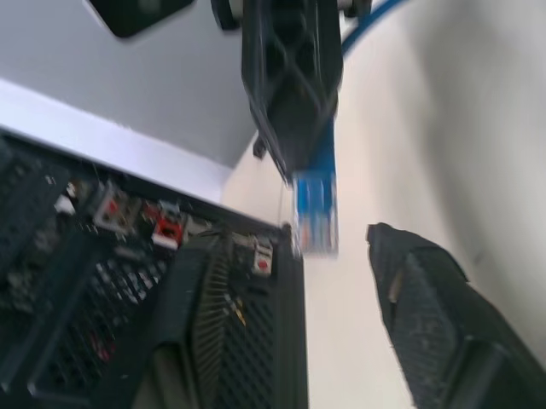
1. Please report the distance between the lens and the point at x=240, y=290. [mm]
251 millimetres
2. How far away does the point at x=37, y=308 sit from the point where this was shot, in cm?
18.2 centimetres
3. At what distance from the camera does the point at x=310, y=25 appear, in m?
0.093 metres
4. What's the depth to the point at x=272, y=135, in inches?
3.5 inches
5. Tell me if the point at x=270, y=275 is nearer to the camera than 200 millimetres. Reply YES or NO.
NO
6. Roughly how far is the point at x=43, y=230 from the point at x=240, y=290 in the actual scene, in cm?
13.6 centimetres
